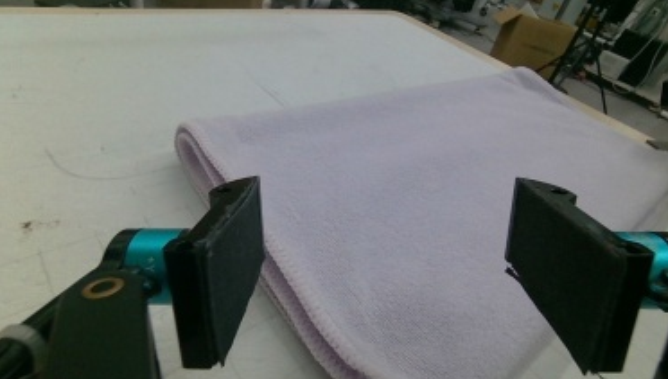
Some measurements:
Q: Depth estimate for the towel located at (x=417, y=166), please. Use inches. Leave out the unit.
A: 10.2
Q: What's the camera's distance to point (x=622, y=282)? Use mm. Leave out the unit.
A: 65
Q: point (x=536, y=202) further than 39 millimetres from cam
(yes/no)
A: yes
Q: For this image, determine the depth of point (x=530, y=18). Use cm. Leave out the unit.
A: 242.2
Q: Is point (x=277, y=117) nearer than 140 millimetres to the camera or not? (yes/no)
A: no
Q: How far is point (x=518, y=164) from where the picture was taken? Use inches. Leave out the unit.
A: 11.6
